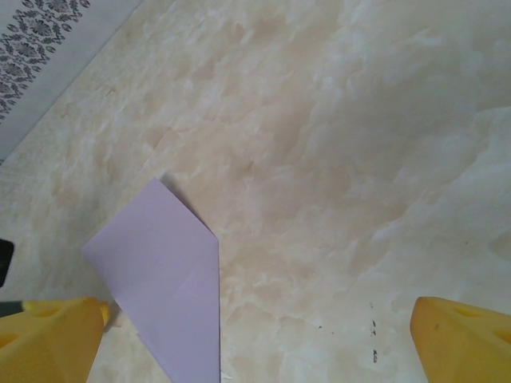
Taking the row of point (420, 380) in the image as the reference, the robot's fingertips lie above it.
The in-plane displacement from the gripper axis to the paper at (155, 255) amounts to 9.0cm to the left and 10.0cm down.
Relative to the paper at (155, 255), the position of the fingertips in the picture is lower.
